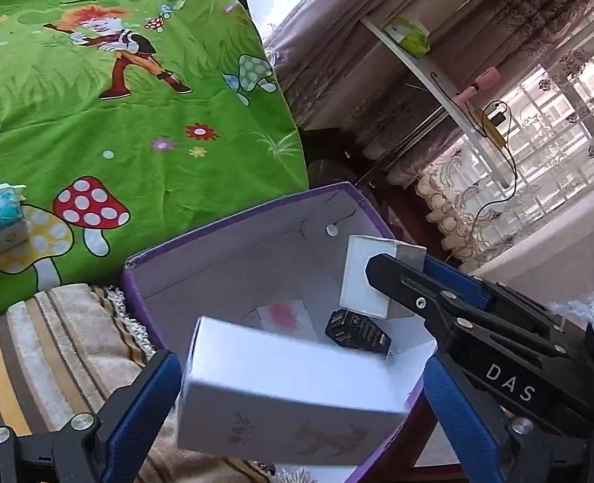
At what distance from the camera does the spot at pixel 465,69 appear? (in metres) 1.226
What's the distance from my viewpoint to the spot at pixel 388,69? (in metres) 1.358
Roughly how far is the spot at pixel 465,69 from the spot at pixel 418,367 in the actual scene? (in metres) 1.422
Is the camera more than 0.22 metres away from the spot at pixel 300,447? No
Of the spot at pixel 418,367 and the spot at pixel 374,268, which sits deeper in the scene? spot at pixel 418,367
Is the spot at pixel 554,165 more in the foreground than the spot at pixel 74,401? No
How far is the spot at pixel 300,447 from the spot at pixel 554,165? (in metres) 1.717
